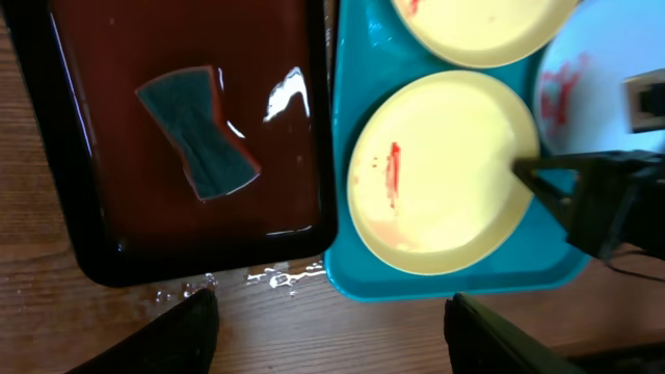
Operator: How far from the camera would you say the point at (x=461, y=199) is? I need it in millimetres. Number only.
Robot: 329
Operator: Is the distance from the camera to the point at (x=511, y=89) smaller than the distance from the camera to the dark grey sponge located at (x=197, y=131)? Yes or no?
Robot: no
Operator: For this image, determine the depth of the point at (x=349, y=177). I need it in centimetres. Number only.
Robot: 28
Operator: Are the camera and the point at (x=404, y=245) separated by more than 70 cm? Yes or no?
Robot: no
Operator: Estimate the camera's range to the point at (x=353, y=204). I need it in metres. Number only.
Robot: 0.30
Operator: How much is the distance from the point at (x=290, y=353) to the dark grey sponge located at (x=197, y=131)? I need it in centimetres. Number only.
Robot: 23
